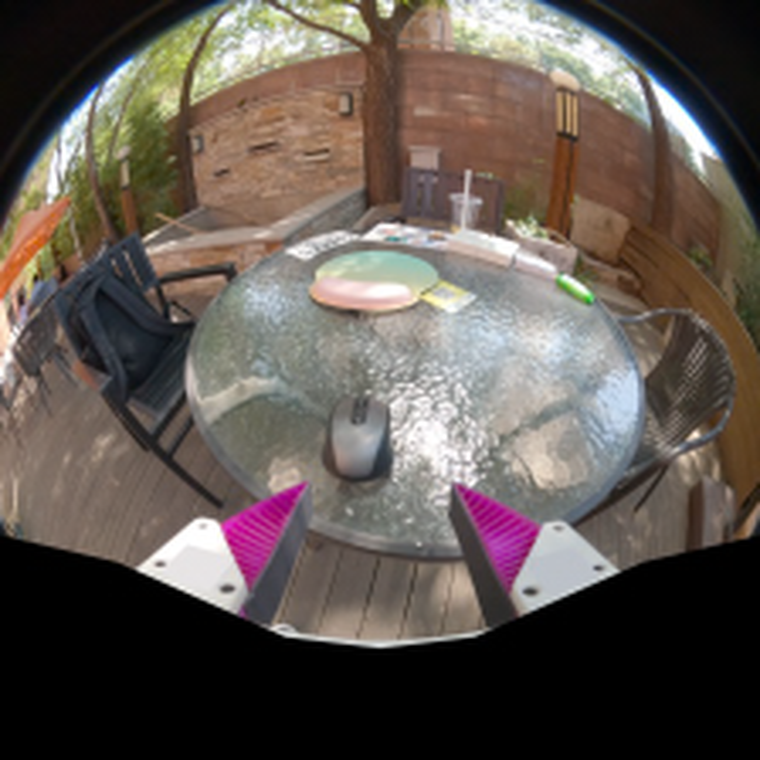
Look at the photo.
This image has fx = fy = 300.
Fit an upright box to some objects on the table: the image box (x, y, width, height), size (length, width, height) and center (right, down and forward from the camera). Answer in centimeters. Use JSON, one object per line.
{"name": "gray computer mouse", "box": [322, 397, 72, 85], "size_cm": [7.5, 5.7, 3.3], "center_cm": [-1.6, 5.4, 26.2]}

